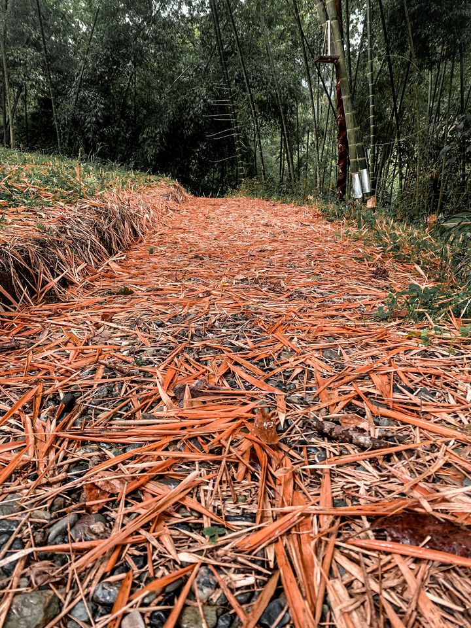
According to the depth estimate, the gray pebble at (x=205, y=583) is 354 millimetres from the camera.
